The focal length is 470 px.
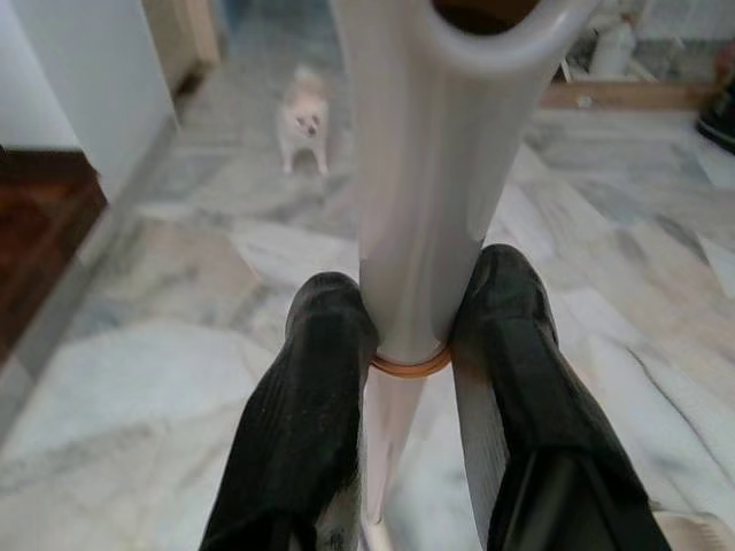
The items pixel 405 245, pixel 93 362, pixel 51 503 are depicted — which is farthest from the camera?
pixel 93 362

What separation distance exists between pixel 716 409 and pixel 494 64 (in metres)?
1.120

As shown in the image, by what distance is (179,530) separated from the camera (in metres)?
0.774

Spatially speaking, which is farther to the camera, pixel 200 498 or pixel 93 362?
pixel 93 362

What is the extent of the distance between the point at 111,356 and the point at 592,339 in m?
1.048

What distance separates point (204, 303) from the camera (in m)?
1.106

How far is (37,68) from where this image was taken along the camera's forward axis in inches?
38.64

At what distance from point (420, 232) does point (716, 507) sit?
102.6 cm

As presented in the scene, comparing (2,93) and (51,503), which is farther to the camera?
(2,93)

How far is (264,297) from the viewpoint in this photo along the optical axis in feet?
3.681

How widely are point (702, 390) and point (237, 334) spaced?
989 millimetres

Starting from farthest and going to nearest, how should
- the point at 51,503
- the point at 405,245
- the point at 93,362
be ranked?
the point at 93,362 > the point at 51,503 > the point at 405,245

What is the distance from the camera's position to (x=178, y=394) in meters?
0.931

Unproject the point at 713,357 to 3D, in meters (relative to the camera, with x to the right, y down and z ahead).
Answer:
(0.746, 0.177, 1.026)

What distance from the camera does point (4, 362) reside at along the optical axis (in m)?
0.866

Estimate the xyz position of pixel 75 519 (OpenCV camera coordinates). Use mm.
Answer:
(-503, 409, 787)

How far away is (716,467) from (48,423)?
1.245 metres

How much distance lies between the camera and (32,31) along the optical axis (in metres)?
0.963

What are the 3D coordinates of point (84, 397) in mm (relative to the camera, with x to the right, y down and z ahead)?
(-572, 240, 922)

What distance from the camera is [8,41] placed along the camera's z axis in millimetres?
941

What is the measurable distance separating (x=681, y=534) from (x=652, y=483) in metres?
0.081

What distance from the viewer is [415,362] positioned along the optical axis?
3.98 inches

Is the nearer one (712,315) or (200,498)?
(200,498)
